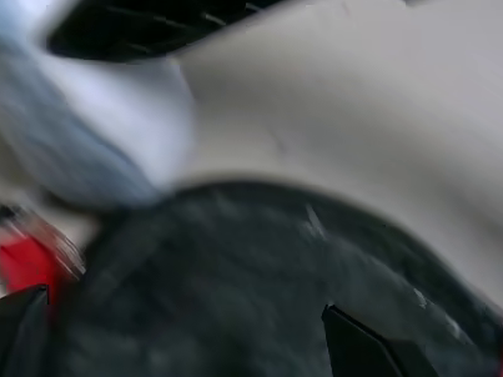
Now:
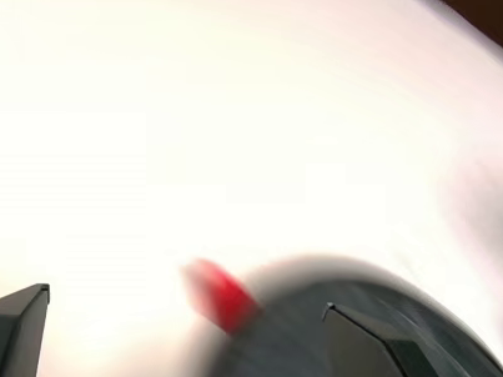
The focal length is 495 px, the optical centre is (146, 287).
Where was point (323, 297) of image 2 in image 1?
[182, 220]
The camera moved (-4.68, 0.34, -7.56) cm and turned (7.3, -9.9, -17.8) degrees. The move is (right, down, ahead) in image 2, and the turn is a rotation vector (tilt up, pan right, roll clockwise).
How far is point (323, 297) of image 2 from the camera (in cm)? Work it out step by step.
Same point in image 1: (182, 220)
Lens distortion: small
Without the rotation = (182, 220) rotated by (-7.3, 9.9, 17.8) degrees = (278, 309)
Parallax in x = 278 - 323 = -45 px
Pixels from centre = 278 - 146 = 132 px
Depth = (focal length * move right - pixels from centre * move ahead) / parallax = (495 * (-4.68) - 132 * (-7.56)) / (-45) = (-2316.6 - (-997.92)) / (-45) = -1318.68 / (-45) = 29.3 cm
